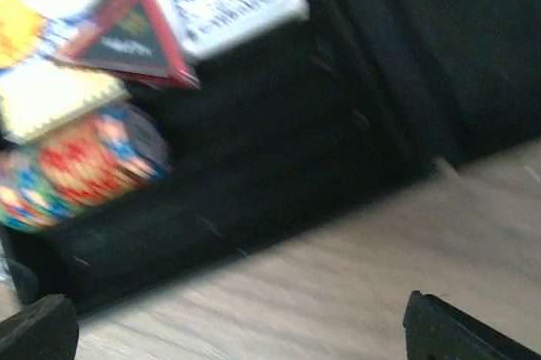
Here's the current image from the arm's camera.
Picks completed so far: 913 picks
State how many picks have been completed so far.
913 picks

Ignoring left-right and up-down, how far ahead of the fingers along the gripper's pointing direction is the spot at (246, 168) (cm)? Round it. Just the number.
11

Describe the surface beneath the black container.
It is a light brown surface with a wood-like grain.

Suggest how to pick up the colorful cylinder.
Grip it gently across its sides.

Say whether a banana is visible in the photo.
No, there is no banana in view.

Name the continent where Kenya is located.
Kenya is located in Africa.

